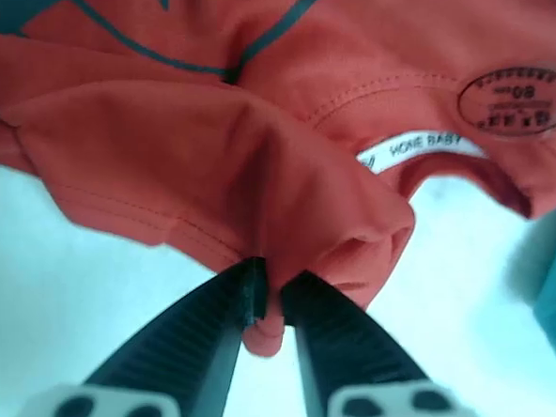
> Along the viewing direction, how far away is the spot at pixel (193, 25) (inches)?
5.6 in.
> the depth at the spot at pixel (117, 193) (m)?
0.152 m.
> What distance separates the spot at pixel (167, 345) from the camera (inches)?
3.7 in.
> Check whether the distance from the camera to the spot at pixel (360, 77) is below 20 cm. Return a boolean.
True
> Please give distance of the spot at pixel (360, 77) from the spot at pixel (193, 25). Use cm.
5.7 cm.
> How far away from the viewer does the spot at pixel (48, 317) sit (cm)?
18.1 cm.
